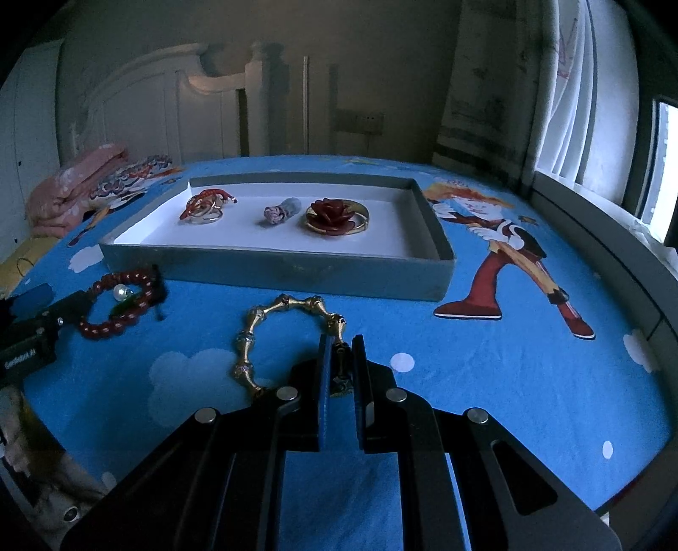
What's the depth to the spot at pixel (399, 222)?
approx. 9.8 inches

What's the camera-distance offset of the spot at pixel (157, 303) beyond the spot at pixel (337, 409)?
approx. 1.8 inches

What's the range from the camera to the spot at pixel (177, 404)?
approx. 3.9 inches

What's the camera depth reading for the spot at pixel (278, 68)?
approx. 28.7 inches

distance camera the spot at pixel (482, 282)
approx. 7.3 inches

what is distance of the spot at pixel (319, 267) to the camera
approx. 6.1 inches

